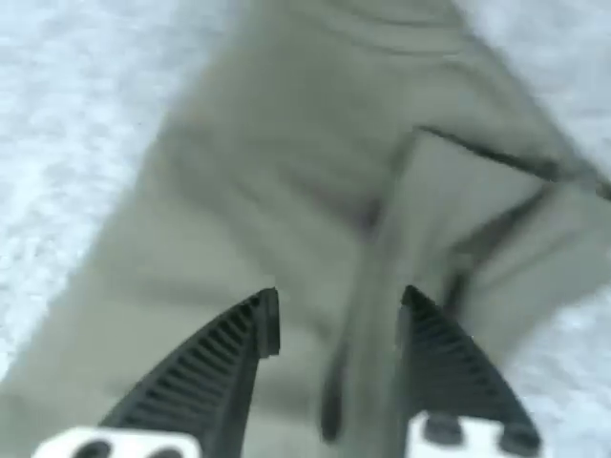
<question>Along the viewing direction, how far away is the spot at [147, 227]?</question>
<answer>Approximately 17.2 cm.</answer>
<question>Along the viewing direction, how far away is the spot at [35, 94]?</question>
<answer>Approximately 16.9 cm.</answer>
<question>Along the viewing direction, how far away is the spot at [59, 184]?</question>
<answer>Approximately 17.3 cm.</answer>
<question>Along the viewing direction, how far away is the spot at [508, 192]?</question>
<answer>Approximately 13.6 cm.</answer>
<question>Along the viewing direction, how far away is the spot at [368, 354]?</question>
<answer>Approximately 16.6 cm.</answer>
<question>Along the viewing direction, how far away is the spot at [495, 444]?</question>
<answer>Approximately 7.3 cm.</answer>
